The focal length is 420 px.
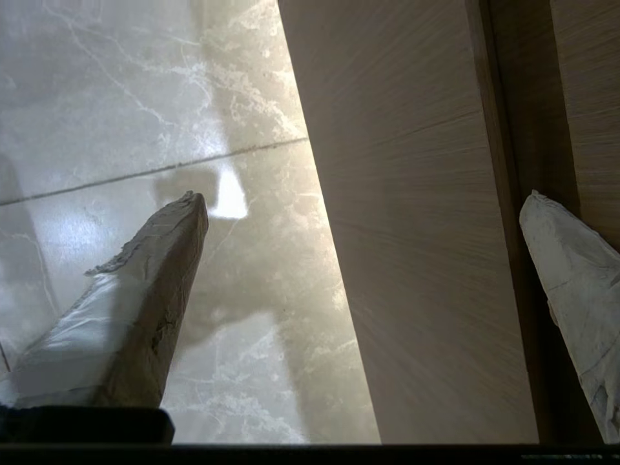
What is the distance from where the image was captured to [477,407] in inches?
6.76

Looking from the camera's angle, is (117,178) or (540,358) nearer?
(540,358)

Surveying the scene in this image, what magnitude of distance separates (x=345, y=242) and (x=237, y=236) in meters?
0.284

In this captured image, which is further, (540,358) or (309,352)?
(309,352)

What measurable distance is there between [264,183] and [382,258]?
14.61 inches

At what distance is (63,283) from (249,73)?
1.228ft

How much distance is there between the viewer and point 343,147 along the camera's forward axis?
0.856 feet

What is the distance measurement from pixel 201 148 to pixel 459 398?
0.484 m

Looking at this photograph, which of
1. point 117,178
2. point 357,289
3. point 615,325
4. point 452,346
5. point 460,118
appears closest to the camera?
point 615,325

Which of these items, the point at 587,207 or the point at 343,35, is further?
the point at 343,35

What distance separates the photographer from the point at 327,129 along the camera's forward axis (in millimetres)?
293

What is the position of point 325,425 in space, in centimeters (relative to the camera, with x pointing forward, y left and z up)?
(64.6, -2.4, -30.3)

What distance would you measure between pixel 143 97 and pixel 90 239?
0.651 ft

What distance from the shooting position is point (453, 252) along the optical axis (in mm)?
159

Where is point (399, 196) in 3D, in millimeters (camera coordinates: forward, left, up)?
(198, -43, 18)

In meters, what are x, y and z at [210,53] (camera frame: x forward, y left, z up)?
(0.569, 0.134, 0.243)

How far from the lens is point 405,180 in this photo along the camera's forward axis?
18.5 centimetres

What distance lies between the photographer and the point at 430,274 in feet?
0.612

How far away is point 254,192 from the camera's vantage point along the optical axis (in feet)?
1.952

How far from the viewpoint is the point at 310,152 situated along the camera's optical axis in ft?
1.968

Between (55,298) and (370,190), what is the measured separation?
0.498 m

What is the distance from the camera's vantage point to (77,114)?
0.544m

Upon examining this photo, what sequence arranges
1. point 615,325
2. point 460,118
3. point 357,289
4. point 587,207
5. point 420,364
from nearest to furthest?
point 615,325 < point 587,207 < point 460,118 < point 420,364 < point 357,289
